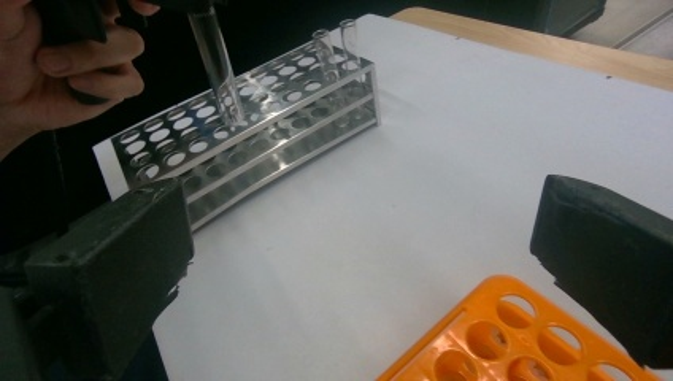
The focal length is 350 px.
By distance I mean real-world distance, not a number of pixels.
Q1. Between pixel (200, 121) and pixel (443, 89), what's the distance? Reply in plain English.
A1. About 274 millimetres.

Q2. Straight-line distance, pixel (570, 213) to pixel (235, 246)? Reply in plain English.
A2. They're about 269 millimetres apart.

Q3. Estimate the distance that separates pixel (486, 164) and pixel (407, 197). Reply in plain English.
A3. It's about 81 millimetres.

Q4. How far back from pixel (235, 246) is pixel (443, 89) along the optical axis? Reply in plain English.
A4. Approximately 107 millimetres.

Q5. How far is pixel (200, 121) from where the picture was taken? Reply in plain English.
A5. The camera is 318 millimetres from pixel (200, 121).

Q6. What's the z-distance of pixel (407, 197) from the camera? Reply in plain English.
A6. Its depth is about 302 millimetres.

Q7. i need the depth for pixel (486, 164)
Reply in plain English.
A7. Approximately 312 millimetres.

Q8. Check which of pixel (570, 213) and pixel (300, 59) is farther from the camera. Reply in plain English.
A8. The farther one is pixel (300, 59).

